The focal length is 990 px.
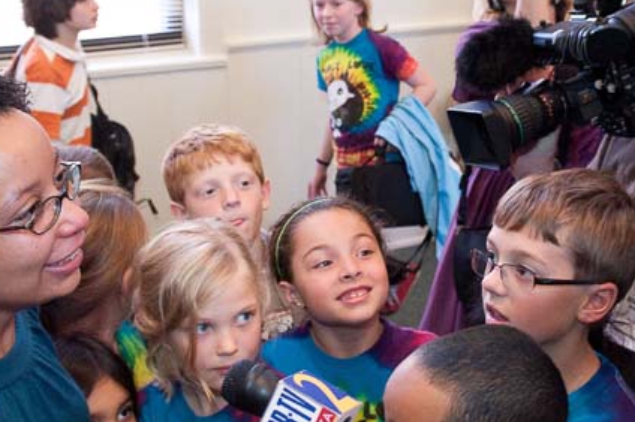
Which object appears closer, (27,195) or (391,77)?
(27,195)

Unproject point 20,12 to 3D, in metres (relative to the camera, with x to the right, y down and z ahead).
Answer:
(-1.26, -0.84, 4.30)

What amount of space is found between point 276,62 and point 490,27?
107 inches

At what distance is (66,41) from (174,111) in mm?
883

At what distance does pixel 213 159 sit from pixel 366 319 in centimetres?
78

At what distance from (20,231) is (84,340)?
45 centimetres

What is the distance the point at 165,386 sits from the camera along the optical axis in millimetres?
1527

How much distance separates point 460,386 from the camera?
1.14 metres

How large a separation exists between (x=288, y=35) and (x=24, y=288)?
3.61 meters

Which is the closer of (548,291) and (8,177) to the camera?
(8,177)

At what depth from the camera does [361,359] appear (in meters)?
1.55

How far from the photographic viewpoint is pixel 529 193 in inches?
59.5

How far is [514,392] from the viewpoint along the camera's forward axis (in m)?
1.15

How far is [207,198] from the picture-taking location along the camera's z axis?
2.18 metres

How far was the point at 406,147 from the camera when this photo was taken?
3.59m

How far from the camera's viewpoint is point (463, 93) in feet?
7.05

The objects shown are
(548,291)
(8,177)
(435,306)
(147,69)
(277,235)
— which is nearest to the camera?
(8,177)

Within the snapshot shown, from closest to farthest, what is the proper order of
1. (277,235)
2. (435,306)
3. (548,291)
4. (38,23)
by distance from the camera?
(548,291)
(277,235)
(435,306)
(38,23)

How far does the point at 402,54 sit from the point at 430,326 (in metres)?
1.89

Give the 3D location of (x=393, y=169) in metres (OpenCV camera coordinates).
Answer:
(0.27, -0.15, 3.54)

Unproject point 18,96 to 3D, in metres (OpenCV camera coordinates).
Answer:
(-0.36, -0.14, 1.22)

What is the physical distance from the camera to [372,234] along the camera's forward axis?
1.69 m

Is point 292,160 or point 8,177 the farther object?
point 292,160
